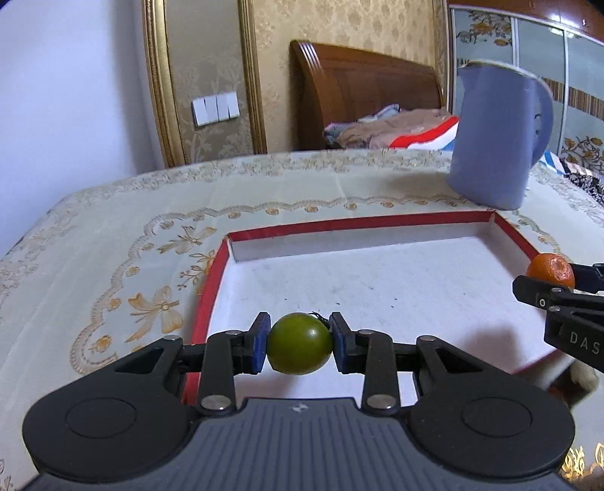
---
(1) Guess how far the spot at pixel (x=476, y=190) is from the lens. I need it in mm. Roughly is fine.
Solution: Approximately 383 mm
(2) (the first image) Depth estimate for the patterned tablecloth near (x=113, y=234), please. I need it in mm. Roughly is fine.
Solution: Approximately 368 mm
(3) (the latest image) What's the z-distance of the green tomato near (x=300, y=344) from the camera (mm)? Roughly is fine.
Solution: Approximately 128 mm
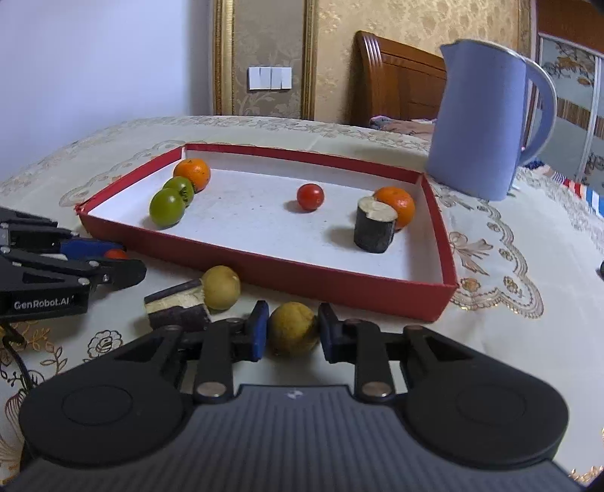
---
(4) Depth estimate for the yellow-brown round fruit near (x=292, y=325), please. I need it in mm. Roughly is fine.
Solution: Approximately 128 mm
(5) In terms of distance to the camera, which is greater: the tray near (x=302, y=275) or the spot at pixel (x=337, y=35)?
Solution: The spot at pixel (x=337, y=35)
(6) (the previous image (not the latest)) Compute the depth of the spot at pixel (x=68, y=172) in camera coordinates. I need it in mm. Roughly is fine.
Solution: Approximately 615 mm
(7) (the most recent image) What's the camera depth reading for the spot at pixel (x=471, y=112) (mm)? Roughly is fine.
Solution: Approximately 310 mm
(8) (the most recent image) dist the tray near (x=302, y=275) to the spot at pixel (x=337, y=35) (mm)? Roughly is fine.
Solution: Approximately 1248 mm
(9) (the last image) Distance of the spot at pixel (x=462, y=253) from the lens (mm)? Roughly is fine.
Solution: Approximately 231 mm
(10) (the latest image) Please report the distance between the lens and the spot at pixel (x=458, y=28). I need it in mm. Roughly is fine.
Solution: Approximately 1200 mm
